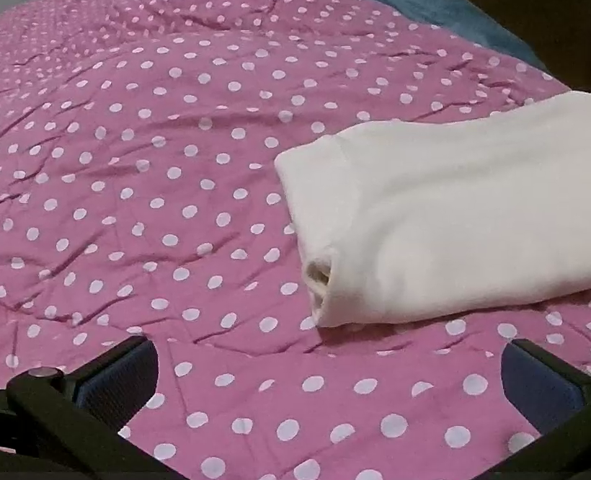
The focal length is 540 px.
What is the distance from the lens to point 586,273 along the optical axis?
24.4 cm

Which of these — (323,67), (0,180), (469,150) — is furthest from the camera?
(323,67)

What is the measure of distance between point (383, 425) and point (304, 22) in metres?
0.49

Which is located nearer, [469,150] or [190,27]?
[469,150]

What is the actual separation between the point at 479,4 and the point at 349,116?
6.359ft

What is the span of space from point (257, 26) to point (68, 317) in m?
0.42

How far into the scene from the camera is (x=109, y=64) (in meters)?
0.41

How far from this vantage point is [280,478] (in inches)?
7.64

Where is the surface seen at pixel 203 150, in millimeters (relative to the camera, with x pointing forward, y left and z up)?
(374, 66, 63)

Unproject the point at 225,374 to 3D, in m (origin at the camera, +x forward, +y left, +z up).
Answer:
(0.254, 0.034, -0.066)

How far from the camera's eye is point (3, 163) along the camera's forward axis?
1.219 feet

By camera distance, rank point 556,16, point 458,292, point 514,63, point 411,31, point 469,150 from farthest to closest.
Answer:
point 556,16 → point 411,31 → point 514,63 → point 469,150 → point 458,292

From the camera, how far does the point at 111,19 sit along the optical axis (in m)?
0.70

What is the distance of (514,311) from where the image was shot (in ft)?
0.79

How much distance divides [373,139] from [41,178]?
239mm

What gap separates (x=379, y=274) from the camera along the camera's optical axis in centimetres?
23.9

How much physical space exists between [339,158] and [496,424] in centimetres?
17.8

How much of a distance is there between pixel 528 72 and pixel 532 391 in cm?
41.1

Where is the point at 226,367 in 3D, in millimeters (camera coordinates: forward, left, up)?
(257, 34, -63)

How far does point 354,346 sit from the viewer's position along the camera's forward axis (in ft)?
0.80

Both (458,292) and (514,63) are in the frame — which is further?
(514,63)

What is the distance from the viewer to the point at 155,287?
309mm

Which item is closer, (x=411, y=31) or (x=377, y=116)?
(x=377, y=116)
